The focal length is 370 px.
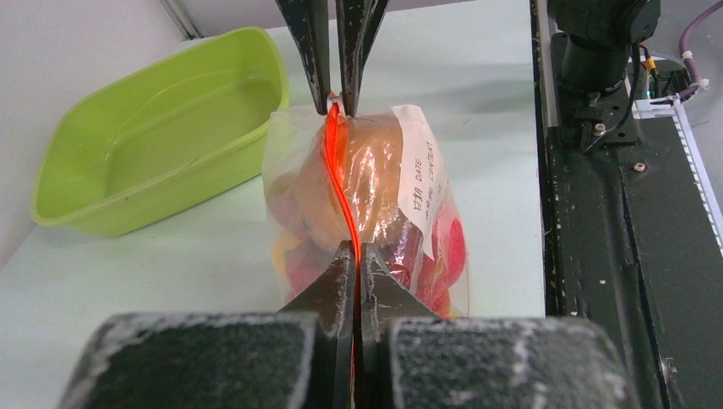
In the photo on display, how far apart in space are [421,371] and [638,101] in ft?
1.613

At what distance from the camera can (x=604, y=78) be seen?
15.23 inches

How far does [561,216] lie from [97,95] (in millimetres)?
677

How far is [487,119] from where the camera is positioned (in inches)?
17.58

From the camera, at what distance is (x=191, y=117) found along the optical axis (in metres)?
0.608

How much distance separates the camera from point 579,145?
0.385 m

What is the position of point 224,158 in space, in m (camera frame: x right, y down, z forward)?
(-0.163, -0.055, 0.426)

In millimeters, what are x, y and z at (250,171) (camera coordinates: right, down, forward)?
(-146, -43, 469)

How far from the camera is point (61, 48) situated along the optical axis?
595 millimetres

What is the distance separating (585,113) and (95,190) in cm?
65.9

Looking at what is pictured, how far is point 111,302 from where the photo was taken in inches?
16.98

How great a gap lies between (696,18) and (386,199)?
0.536 meters

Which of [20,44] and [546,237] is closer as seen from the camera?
[546,237]

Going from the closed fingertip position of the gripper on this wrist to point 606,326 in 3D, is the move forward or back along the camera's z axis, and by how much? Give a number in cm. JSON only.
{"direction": "forward", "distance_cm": 14.0}

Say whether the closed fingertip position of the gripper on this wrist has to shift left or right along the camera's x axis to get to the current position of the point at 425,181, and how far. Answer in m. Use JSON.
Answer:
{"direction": "right", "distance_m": 0.031}

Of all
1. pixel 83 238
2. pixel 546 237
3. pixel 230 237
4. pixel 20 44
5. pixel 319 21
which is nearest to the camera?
pixel 319 21

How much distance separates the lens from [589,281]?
311 millimetres

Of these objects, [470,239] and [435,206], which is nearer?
[435,206]

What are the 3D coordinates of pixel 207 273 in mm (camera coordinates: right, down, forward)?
(-180, 78, 421)

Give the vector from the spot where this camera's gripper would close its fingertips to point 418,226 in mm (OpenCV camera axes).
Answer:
(25, -10, 8)

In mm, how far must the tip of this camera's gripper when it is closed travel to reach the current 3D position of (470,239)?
240

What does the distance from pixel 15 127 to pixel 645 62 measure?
0.853 meters

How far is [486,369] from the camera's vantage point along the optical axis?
3.1 cm

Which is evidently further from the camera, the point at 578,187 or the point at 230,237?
the point at 230,237

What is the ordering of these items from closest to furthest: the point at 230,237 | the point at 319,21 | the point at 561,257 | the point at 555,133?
the point at 319,21
the point at 561,257
the point at 555,133
the point at 230,237

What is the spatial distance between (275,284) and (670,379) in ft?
1.118

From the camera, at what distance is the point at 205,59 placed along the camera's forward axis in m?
0.591
